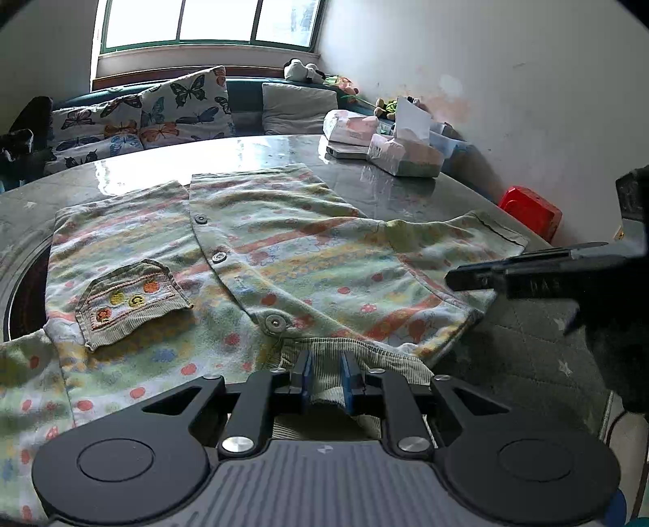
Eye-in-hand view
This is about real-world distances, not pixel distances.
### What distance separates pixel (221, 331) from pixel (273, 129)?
196.2 centimetres

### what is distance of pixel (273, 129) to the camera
180.0 centimetres

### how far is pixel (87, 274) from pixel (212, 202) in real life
15.9 centimetres

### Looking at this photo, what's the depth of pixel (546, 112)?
116.8 centimetres

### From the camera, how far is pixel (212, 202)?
30.8 centimetres

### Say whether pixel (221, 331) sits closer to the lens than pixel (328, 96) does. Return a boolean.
true

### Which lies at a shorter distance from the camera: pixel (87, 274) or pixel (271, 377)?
pixel (271, 377)

